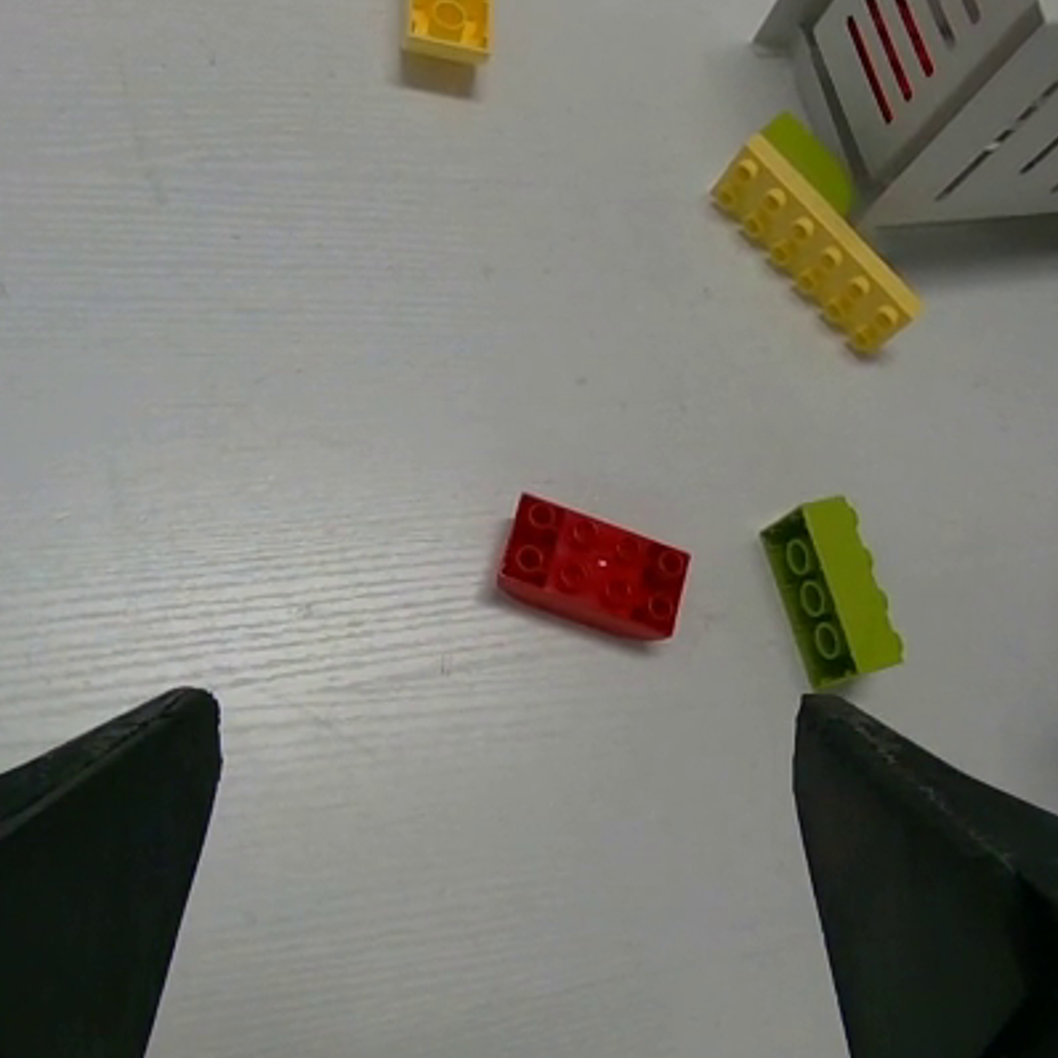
Operator: Hooking the lime green lego at 820,562 and towing it leftward across the picture would take it which way, toward the centre or away from the centre?
Robot: toward the centre
Operator: Dragging the mouse pointer from the lime green lego at 820,562 to the red lego at 572,567 in this image, which way would it move, right or left?
Robot: left
